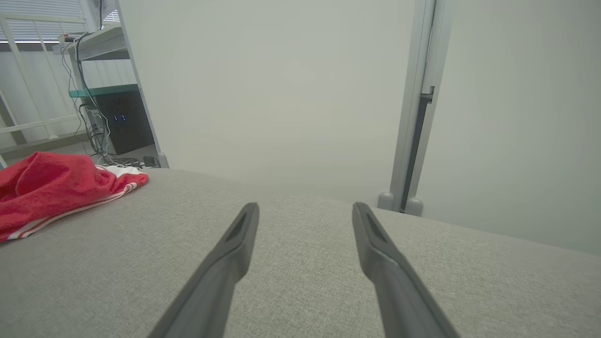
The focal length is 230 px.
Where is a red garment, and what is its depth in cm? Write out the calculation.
Position in the image: (55, 184)
Endpoints: (50, 152), (75, 212)
Size in the image = √((75 − 50)² + (212 − 152)²) = 65 px
True size ≈ 8.2 cm
Depth = focal length × true size ÷ size in the image = 230 × 8.2 ÷ 65 = 29.0 cm
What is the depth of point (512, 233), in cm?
50.8
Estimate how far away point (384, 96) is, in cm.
52.3
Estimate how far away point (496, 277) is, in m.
0.20
